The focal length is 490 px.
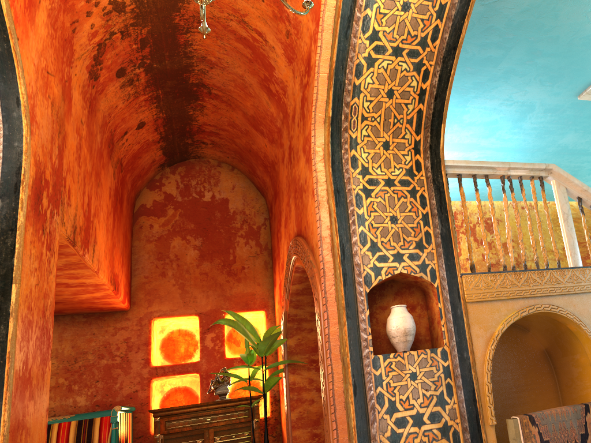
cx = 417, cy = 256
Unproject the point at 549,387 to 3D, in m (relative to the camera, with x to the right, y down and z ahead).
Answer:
(1.46, 1.39, 5.23)

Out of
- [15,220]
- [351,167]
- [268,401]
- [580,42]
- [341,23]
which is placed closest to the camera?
[15,220]

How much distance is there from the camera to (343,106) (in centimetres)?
419

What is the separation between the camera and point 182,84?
6.32m

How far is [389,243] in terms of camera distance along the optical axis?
420 centimetres

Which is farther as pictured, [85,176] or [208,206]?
[208,206]

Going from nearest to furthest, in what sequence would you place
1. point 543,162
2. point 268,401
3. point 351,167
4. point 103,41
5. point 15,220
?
point 15,220
point 351,167
point 103,41
point 268,401
point 543,162

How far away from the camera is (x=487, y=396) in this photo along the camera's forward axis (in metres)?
4.11

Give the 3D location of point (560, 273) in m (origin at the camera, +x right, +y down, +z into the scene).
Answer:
(1.41, 0.16, 4.73)

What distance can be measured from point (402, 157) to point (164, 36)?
3.23m

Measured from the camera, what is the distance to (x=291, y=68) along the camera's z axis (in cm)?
527

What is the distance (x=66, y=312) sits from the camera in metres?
6.82

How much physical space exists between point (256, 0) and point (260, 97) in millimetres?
1468

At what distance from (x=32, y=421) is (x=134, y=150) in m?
4.47

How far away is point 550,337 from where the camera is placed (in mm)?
5146

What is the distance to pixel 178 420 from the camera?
21.5 ft

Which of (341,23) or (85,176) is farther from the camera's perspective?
(85,176)

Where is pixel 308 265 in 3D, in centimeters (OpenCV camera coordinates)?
(-102, 9, 476)

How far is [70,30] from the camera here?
4287mm

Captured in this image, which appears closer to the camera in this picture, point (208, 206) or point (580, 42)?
point (580, 42)

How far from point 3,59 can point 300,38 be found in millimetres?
2355

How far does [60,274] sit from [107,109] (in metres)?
1.90

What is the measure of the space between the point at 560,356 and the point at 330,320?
8.58 feet
